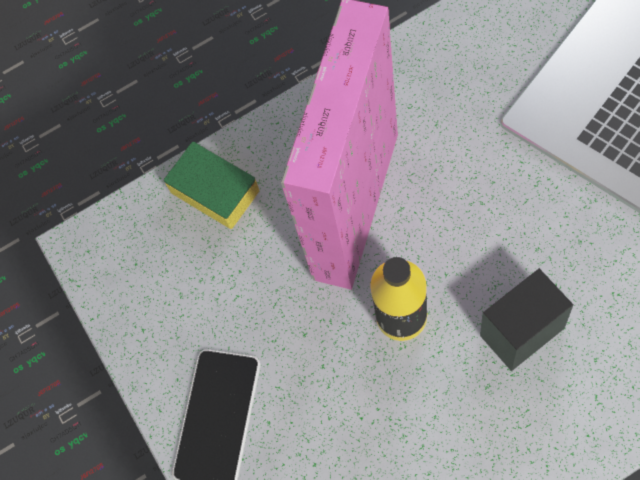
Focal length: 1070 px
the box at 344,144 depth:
1.07 metres
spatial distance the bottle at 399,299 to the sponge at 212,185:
0.31 metres
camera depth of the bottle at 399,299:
1.17 metres
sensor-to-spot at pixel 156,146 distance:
2.15 metres
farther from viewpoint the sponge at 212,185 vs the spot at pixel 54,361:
The spot at pixel 54,361
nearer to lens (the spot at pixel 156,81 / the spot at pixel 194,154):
The spot at pixel 194,154
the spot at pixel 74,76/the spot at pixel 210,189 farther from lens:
The spot at pixel 74,76
